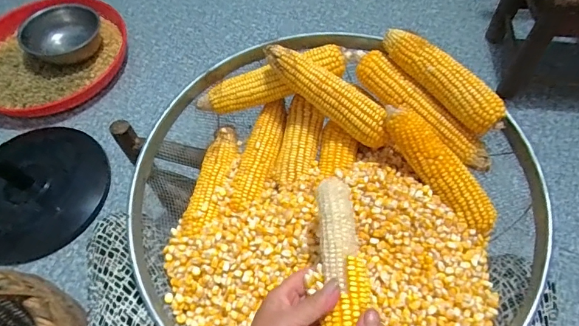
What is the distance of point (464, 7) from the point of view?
1195mm

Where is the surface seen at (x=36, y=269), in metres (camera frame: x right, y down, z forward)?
(-0.551, 0.232, 0.851)

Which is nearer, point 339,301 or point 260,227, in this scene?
point 339,301

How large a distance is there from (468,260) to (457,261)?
0.044ft

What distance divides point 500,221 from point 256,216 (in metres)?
0.657

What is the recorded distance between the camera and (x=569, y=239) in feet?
2.777

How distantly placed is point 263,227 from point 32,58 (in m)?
1.009

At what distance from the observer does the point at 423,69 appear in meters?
0.528

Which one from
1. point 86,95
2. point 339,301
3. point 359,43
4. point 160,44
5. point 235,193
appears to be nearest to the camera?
point 339,301

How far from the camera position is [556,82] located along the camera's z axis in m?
1.024

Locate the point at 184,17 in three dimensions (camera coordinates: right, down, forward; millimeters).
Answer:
(-333, -460, 1238)

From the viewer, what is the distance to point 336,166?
54.2cm

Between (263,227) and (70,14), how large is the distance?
102.1 centimetres

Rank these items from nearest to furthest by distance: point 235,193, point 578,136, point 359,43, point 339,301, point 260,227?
point 339,301 < point 260,227 < point 235,193 < point 359,43 < point 578,136

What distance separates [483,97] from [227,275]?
1.271 ft

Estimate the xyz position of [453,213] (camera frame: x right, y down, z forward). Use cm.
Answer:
(20.7, 6.3, 49.2)

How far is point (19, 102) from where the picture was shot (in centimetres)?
105.5

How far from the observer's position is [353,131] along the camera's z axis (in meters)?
0.540

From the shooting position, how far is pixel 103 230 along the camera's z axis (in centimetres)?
51.6

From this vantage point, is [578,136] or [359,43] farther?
[578,136]

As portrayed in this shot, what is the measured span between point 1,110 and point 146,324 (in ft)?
2.988

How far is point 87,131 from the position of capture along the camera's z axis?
3.400 ft

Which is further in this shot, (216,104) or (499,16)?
(499,16)
